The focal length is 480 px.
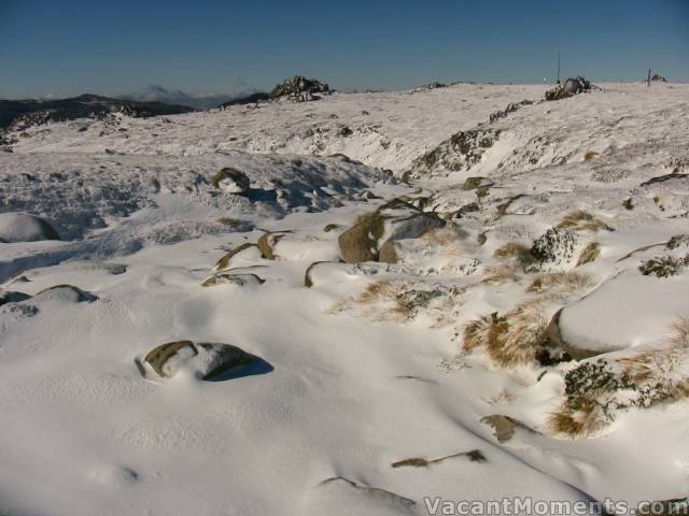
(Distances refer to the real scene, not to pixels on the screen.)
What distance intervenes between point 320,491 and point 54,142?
42172 mm

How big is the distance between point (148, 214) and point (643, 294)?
12.1 meters

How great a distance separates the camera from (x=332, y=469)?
12.7 ft

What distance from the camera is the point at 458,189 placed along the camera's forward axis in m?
15.0

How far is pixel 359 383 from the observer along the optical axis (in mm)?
5102

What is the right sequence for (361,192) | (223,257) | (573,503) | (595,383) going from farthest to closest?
(361,192), (223,257), (595,383), (573,503)

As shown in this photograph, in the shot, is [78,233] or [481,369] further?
[78,233]

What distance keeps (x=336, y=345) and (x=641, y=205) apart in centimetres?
664

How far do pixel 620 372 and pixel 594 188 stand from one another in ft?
29.4

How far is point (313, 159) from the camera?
20.7 m

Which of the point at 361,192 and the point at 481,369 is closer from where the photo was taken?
the point at 481,369

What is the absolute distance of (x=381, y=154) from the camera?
91.9ft

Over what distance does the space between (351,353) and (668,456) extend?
3134 millimetres

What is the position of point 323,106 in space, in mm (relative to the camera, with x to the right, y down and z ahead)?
(-1856, -13372, 42719)

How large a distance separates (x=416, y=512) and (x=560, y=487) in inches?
40.7

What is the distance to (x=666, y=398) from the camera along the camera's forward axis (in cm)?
376

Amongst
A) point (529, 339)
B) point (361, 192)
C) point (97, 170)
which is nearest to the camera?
point (529, 339)

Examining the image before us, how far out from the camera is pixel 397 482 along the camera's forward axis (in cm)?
365

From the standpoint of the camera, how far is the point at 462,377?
201 inches

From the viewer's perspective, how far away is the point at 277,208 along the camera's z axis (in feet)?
50.3

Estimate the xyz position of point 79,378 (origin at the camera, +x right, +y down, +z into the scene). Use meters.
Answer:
(-2.70, 1.23, 4.92)

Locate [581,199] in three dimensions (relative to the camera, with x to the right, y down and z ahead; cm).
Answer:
(477, -118, 970)

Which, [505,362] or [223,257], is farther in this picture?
[223,257]
